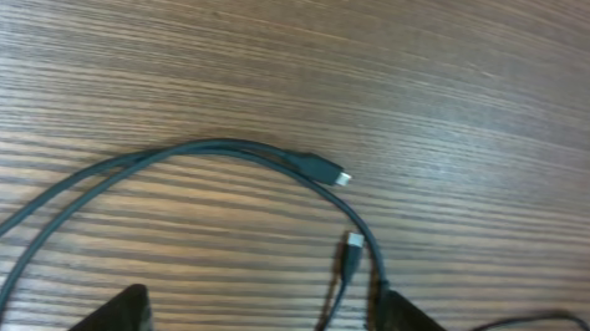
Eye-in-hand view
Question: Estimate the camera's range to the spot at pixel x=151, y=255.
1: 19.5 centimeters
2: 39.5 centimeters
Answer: 1

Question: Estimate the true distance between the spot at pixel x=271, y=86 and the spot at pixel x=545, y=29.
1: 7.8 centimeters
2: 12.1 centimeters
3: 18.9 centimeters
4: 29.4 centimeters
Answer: 3

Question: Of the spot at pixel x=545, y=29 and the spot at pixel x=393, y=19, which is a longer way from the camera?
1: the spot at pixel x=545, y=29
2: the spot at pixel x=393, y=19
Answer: 1

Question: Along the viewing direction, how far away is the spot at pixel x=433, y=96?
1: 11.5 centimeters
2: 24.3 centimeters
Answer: 2

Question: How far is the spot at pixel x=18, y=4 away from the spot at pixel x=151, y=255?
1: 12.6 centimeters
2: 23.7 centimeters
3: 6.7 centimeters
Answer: 1

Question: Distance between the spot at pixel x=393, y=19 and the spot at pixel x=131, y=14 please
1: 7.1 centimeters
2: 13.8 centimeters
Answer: 2

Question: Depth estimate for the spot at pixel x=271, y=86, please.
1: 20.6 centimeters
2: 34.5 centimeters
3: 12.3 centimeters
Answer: 1

